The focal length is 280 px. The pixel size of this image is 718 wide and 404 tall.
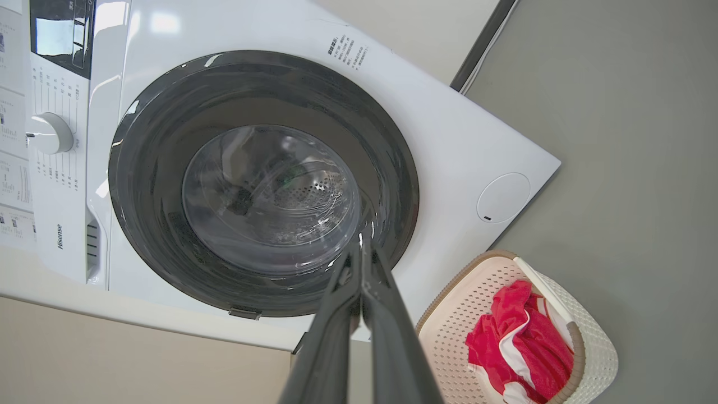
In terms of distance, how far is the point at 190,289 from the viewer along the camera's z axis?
0.534 m

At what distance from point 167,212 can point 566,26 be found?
1.000 meters

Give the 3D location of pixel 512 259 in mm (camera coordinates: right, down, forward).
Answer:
(232, 54, 420)

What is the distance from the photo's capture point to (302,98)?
0.403m

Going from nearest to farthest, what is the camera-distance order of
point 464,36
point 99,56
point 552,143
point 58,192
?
1. point 99,56
2. point 58,192
3. point 552,143
4. point 464,36

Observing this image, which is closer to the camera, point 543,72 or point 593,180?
point 593,180

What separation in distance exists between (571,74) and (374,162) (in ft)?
1.763

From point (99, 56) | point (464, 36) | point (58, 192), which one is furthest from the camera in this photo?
point (464, 36)

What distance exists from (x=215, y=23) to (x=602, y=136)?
672 mm

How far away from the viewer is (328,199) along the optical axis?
544 mm

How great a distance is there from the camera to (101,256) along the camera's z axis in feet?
1.743

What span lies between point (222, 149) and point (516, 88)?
78.6 centimetres

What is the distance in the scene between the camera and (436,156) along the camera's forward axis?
498 mm

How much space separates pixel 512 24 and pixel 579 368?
1.031 metres

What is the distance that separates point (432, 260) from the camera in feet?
2.080

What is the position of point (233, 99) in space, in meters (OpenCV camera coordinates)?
(-0.182, -0.179, 0.393)

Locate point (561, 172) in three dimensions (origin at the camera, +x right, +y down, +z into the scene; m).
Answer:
(0.416, -0.106, 0.564)

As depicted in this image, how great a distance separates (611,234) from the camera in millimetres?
444

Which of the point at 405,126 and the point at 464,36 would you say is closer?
the point at 405,126

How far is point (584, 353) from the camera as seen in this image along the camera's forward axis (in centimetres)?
29.5

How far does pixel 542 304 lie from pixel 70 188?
83.4cm

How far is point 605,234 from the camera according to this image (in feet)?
1.486
